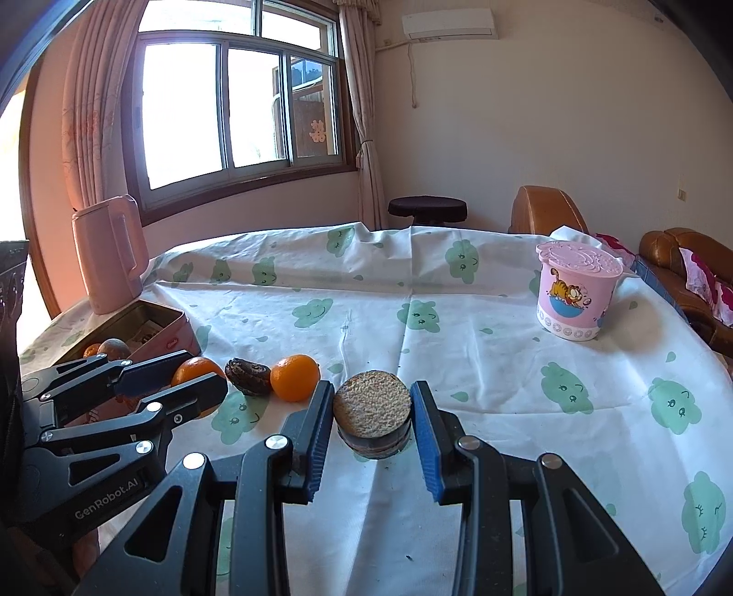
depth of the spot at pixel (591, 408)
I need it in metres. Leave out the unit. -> 0.168
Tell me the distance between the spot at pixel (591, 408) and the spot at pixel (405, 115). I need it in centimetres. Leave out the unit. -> 260.1
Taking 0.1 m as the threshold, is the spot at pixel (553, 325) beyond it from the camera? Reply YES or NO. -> YES
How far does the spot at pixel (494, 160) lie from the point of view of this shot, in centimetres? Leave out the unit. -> 188.1
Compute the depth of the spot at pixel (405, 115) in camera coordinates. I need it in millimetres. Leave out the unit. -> 2007
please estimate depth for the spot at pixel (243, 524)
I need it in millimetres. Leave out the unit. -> 45
